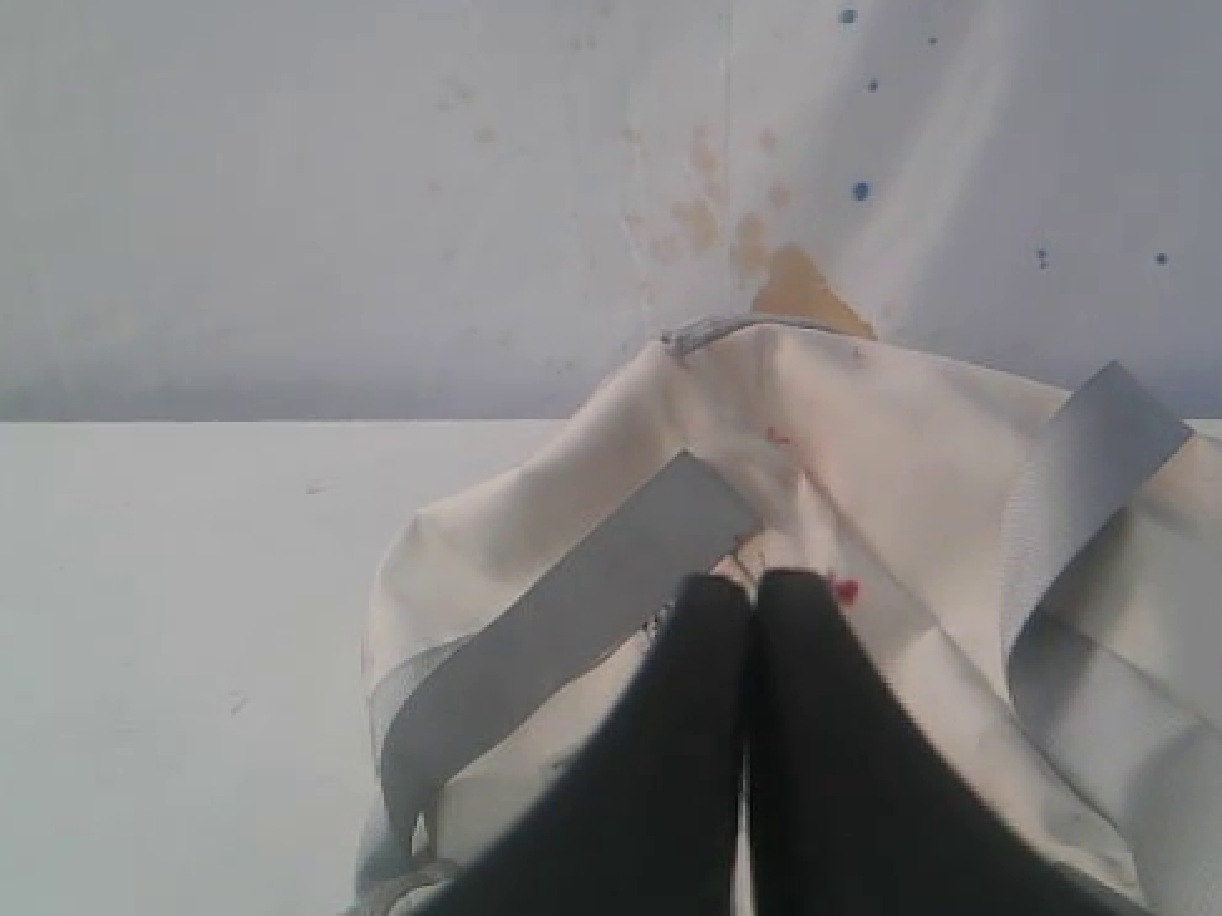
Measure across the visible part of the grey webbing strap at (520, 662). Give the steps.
True size ≈ 15.7 cm
Edge pixels: (381, 797), (717, 475)
Size in pixels = √((717 − 381)² + (797 − 475)²) = 465 px
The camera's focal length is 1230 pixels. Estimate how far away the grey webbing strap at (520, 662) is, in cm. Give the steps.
Depth = focal length × true size ÷ size in pixels = 1230 × 15.7 ÷ 465 = 41.5 cm
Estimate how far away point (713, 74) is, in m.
0.75
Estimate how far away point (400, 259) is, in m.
0.80
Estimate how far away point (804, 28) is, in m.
0.73
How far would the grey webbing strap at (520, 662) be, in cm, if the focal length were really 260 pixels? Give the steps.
Depth = focal length × true size ÷ size in pixels = 260 × 15.7 ÷ 465 = 8.8 cm
